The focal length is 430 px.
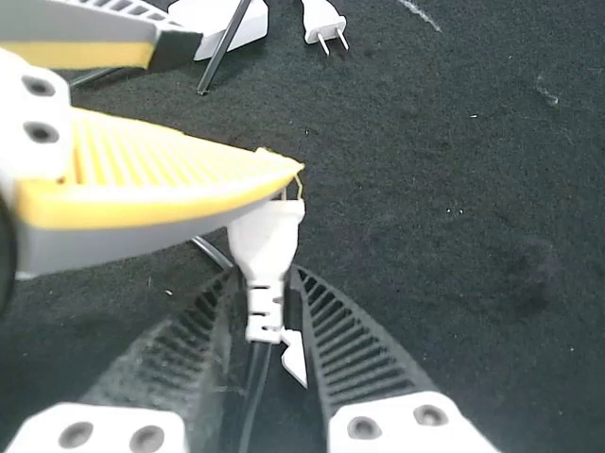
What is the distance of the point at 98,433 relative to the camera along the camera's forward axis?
0.069m

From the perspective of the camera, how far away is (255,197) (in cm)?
10.0

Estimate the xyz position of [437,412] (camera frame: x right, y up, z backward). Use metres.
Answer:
(0.025, -0.034, -0.077)

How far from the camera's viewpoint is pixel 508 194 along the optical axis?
9.19 inches

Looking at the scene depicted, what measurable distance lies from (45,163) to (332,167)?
0.173 meters

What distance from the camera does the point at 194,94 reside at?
23.2 cm

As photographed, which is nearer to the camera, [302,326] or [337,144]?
[302,326]

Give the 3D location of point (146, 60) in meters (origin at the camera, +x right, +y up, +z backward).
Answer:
(-0.043, 0.046, -0.124)

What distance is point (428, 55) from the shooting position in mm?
263

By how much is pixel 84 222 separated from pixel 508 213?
21.7 cm

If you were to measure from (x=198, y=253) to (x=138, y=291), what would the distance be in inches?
1.23

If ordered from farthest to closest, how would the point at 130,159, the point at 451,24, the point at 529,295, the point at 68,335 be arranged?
the point at 451,24 → the point at 529,295 → the point at 68,335 → the point at 130,159

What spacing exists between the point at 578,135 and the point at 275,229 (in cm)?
22.8

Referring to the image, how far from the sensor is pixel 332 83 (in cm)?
24.6

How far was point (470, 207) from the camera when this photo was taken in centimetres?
22.8

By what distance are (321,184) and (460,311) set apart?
0.092 meters

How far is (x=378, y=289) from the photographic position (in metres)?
0.205

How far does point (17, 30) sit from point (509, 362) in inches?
8.67

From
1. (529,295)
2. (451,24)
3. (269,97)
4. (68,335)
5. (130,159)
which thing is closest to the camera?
(130,159)

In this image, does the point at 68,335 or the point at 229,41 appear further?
the point at 229,41

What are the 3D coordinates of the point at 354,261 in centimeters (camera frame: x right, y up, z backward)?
(2.8, -2.0, -20.9)

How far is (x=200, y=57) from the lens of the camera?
0.772ft

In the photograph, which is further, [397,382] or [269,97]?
[269,97]
